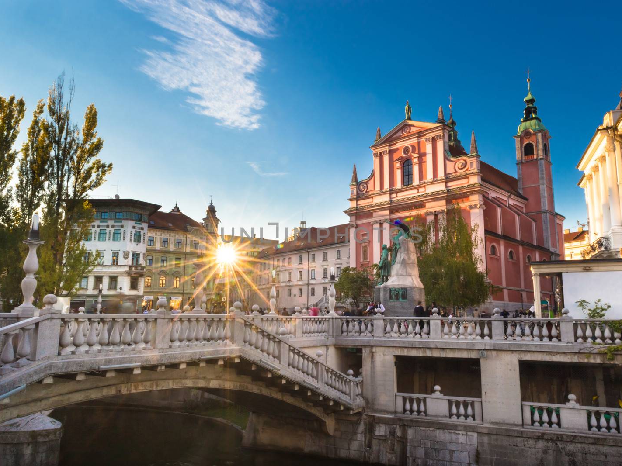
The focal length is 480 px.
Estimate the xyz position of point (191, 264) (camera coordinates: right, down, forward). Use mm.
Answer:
(-17578, 4582, 70912)

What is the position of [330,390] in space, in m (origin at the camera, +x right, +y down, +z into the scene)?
(0.62, 5.05, 15.28)

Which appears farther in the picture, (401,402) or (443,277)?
(443,277)

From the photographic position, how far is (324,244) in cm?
6648

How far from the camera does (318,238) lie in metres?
70.3

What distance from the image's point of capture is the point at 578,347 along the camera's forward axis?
576 inches

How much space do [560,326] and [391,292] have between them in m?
6.58

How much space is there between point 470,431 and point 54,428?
44.1 ft

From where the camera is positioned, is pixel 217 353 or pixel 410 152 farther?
pixel 410 152

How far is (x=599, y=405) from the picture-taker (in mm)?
16466

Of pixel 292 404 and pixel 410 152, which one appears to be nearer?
pixel 292 404

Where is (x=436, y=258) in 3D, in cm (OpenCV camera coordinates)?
(809, 164, 3076)

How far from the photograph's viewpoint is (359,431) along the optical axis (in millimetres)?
17032

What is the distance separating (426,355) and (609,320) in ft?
19.0

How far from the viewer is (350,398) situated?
53.7 feet

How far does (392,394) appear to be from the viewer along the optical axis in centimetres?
1692

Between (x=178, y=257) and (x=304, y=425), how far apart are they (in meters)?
55.4

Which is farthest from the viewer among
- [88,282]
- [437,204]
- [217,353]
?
[88,282]

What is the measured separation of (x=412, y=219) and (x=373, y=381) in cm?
2768

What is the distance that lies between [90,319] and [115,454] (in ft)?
44.7

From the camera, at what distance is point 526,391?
56.9ft

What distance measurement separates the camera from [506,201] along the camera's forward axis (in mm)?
50950

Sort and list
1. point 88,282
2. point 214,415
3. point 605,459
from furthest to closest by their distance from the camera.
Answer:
point 88,282 → point 214,415 → point 605,459
